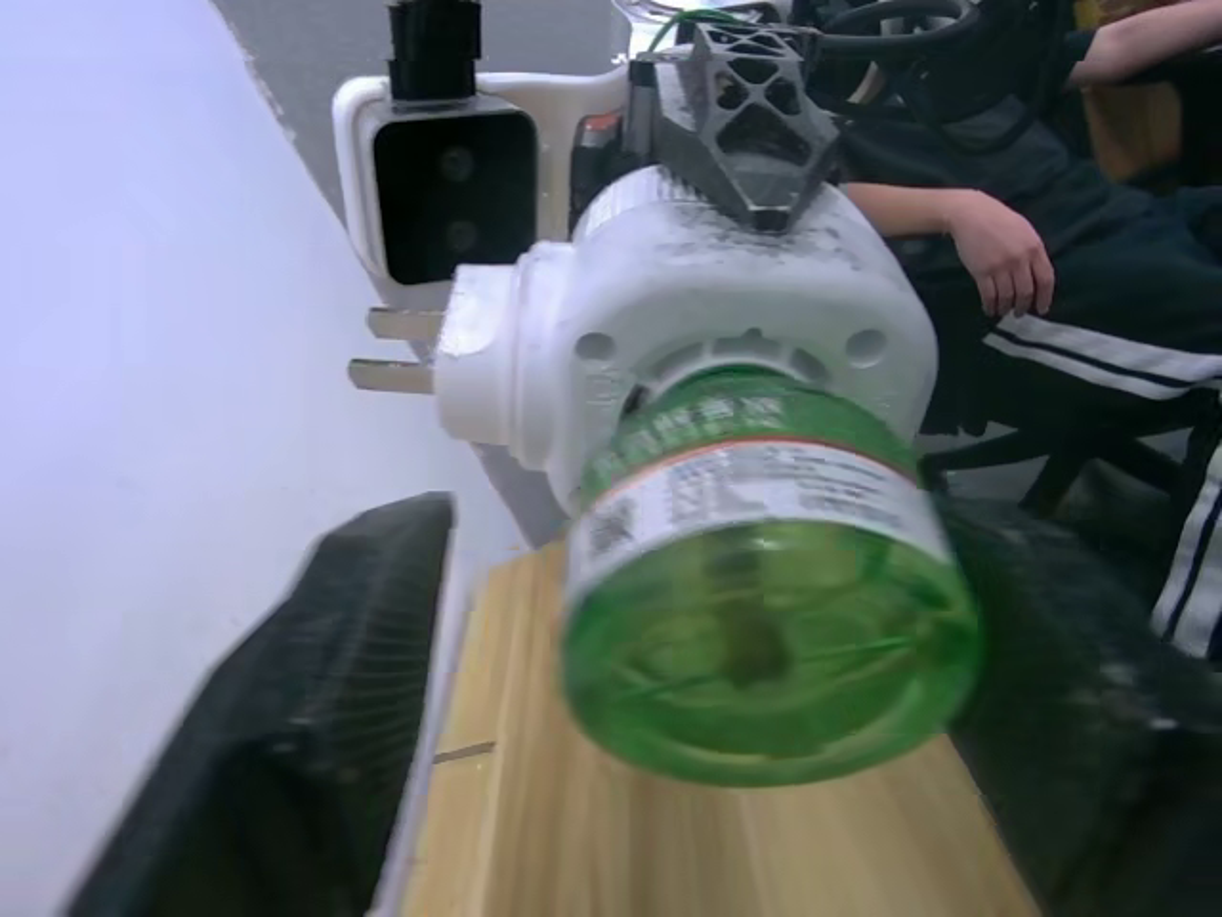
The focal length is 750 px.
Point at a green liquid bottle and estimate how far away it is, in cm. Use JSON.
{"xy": [774, 629], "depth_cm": 7.6}
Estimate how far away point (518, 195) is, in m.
0.19
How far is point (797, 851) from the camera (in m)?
0.28
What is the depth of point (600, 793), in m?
0.34
